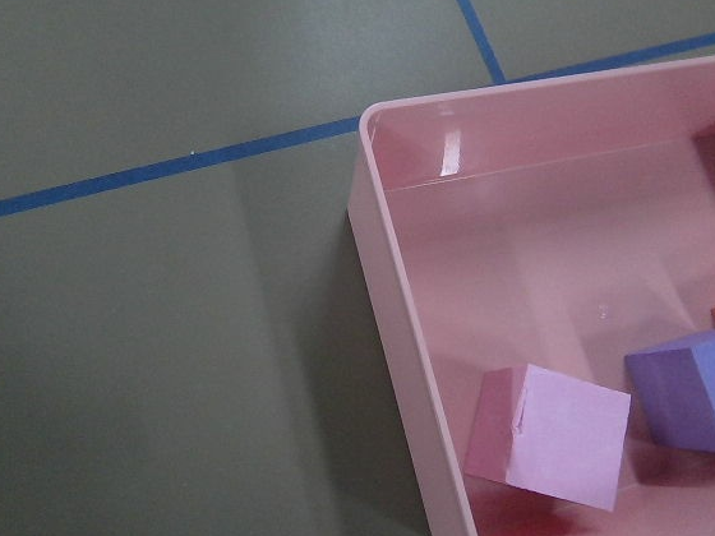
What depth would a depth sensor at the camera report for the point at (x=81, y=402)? The point at (x=81, y=402) sits about 13.1 inches away.
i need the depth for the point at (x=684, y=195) I'd say 17.0 inches.
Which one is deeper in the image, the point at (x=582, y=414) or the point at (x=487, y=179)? The point at (x=487, y=179) is the more distant one.
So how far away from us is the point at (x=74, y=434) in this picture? It's about 12.9 inches away.
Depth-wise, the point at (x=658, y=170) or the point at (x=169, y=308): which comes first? The point at (x=169, y=308) is closest.
